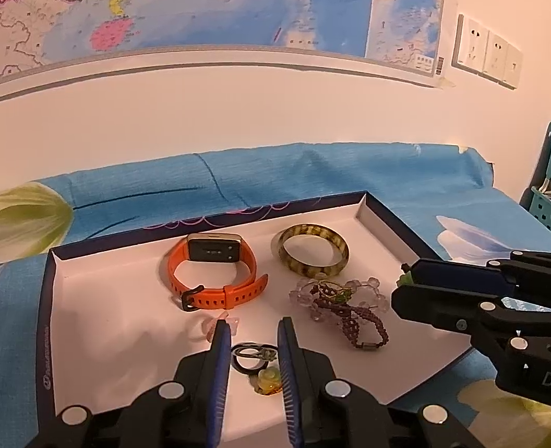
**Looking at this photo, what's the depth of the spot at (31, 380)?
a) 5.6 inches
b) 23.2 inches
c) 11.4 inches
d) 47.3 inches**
a)

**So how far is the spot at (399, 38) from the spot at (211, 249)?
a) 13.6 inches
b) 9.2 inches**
a)

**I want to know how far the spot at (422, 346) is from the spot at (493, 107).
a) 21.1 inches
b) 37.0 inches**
a)

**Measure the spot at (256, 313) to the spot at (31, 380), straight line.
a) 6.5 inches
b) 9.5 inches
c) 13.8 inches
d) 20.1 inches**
a)

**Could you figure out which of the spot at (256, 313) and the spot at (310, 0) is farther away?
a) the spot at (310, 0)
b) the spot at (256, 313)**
a)

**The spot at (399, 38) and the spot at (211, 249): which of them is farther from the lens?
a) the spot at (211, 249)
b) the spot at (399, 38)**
b)

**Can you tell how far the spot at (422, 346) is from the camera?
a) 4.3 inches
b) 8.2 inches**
b)

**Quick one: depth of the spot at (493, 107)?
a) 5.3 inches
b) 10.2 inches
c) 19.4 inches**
c)

